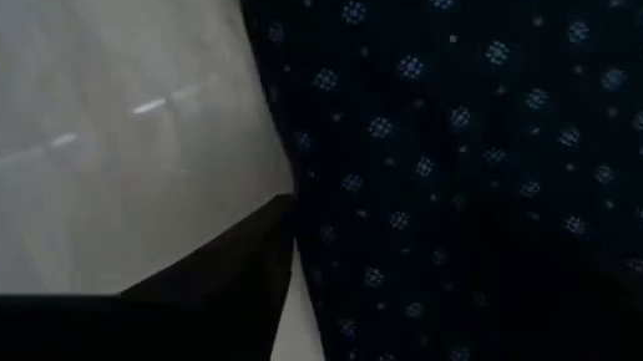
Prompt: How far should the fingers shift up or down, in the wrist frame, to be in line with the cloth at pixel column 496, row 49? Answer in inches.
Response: up 1.6 inches

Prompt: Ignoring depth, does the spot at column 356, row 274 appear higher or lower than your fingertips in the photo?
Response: lower

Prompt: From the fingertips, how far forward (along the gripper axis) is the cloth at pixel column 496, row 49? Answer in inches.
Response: 0.4 inches

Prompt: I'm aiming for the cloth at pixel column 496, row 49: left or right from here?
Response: right

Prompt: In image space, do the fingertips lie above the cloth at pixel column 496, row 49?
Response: no

